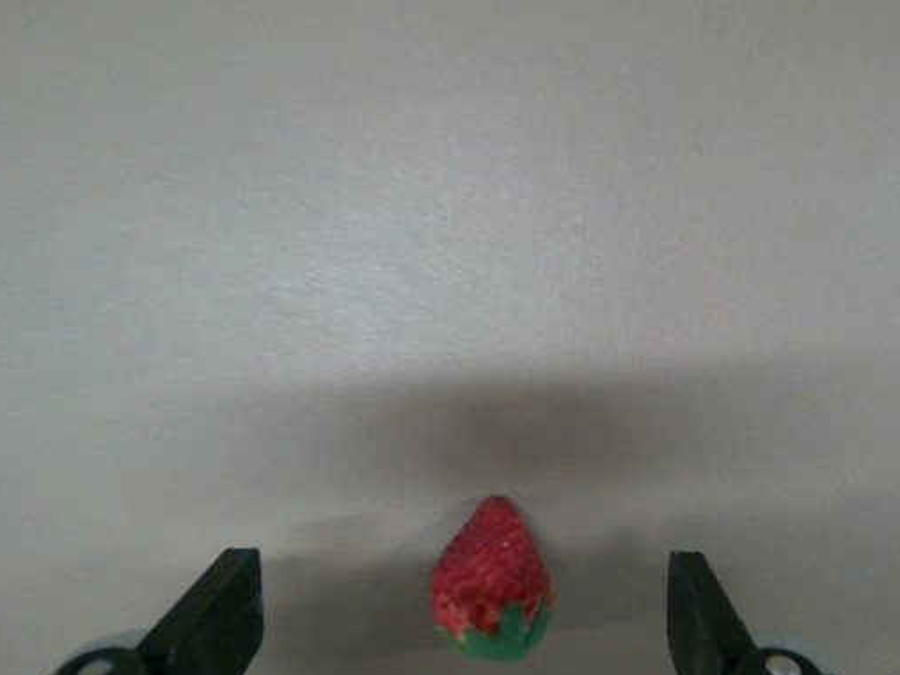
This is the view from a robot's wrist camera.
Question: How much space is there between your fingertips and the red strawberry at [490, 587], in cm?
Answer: ~0.8 cm

